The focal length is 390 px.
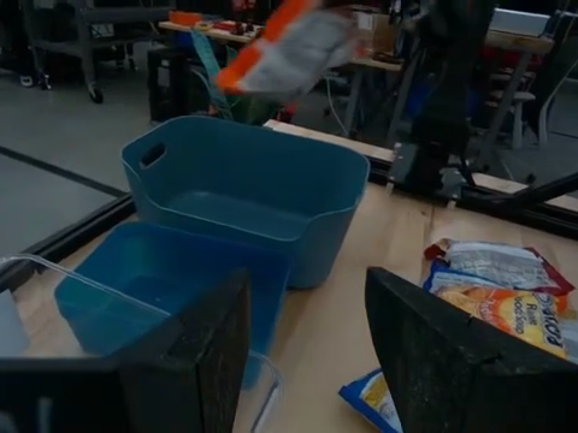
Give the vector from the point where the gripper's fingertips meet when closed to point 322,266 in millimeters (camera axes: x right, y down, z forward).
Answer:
(30, 37, 337)

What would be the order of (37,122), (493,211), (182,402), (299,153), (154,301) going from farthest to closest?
(37,122)
(493,211)
(299,153)
(154,301)
(182,402)

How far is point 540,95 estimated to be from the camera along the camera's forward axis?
10.146 ft

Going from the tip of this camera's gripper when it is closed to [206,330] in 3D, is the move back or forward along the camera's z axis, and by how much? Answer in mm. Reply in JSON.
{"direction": "back", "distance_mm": 42}

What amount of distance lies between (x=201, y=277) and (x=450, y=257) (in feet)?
1.032

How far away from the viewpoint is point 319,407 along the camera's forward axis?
33.7cm

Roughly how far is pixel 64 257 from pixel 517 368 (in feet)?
1.623

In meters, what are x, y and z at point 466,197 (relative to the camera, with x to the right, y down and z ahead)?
(0.324, -0.034, 0.719)

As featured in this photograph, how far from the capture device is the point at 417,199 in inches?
28.25

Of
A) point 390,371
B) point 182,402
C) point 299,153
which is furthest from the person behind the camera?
point 299,153

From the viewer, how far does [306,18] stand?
323 mm

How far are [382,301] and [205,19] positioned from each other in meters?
3.884

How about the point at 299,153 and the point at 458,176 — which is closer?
the point at 299,153

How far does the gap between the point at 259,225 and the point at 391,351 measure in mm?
487

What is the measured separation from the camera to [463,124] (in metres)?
0.618

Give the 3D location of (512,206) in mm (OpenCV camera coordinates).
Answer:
(403, -18, 712)

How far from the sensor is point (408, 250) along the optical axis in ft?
1.863

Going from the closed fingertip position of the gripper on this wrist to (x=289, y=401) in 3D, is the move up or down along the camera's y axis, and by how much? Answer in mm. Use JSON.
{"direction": "down", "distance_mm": 141}

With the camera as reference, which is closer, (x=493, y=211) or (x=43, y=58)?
(x=493, y=211)

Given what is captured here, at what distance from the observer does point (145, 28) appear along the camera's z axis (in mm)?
3807

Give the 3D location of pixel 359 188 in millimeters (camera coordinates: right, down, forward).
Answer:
(85, -34, 473)

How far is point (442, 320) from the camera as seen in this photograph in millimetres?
74

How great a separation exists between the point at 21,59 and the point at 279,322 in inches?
176.97

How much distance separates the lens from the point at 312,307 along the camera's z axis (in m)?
0.440

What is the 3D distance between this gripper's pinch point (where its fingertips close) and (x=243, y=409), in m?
0.261

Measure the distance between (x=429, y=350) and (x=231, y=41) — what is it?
3412 mm

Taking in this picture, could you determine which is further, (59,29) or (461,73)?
(59,29)
